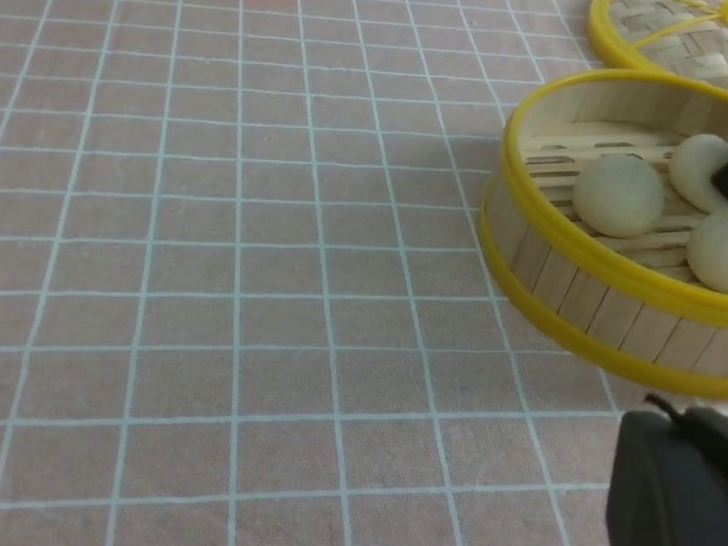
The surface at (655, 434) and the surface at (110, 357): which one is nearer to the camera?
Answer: The surface at (655, 434).
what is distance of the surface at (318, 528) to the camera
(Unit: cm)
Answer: 32.5 cm.
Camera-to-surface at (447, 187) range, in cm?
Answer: 49.9 cm.
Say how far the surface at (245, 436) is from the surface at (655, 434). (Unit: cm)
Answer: 26.8 cm.
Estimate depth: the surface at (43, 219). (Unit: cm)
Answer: 43.0 cm.
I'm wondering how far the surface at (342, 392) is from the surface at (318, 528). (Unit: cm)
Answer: 7.0 cm.
